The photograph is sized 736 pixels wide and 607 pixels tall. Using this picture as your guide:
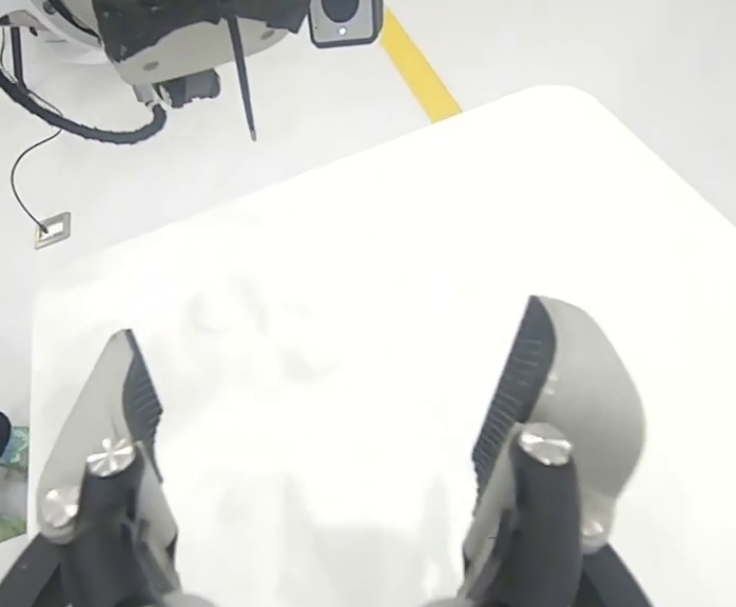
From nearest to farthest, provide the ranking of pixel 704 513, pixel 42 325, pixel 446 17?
pixel 704 513 < pixel 42 325 < pixel 446 17

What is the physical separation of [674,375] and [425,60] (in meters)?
1.59

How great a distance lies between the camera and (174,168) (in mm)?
1558

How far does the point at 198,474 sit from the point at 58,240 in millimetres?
1467

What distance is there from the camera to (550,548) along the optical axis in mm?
72

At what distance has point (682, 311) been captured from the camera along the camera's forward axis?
1.234 ft

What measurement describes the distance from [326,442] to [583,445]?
0.28 metres

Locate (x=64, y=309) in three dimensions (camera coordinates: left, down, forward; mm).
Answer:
(301, 6, 431)

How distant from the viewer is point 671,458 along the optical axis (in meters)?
0.32

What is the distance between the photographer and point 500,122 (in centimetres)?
50.5

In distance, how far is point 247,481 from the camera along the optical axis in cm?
33.5

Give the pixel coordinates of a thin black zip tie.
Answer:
(243, 77)

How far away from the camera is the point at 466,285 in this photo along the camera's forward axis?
1.337ft

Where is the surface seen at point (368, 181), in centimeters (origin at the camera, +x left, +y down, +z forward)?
(0.3, -12.2, 48.0)

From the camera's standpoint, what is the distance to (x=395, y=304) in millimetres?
405

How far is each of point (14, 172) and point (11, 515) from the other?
4.188ft

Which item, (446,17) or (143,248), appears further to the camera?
(446,17)

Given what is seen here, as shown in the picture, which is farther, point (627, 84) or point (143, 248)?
point (627, 84)
